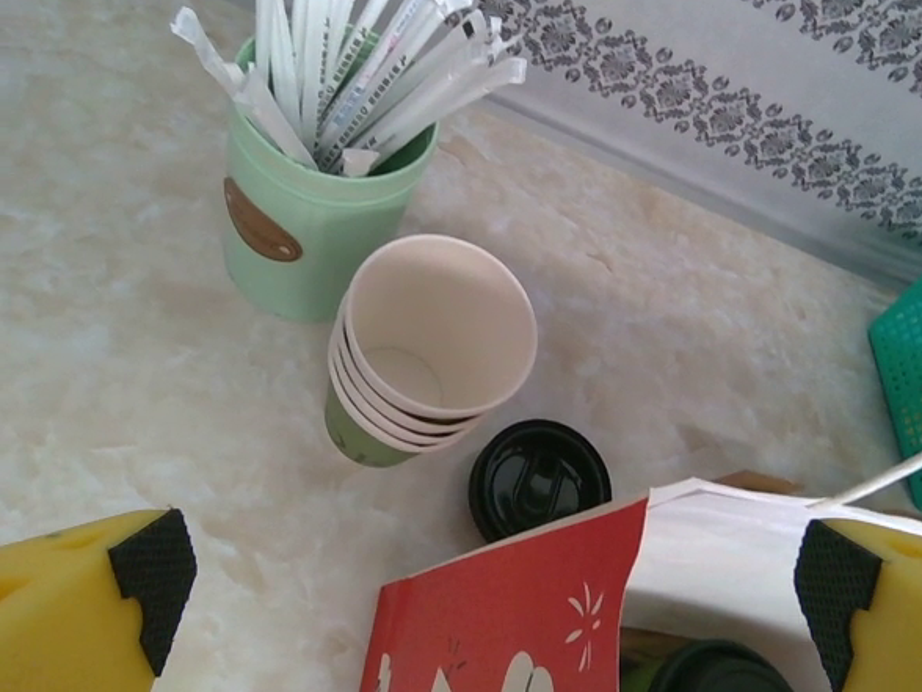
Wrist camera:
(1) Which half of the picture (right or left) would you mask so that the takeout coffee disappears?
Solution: right
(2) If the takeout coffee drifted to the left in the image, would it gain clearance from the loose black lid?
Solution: no
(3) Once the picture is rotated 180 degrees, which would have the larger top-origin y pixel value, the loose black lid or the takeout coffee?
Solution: the loose black lid
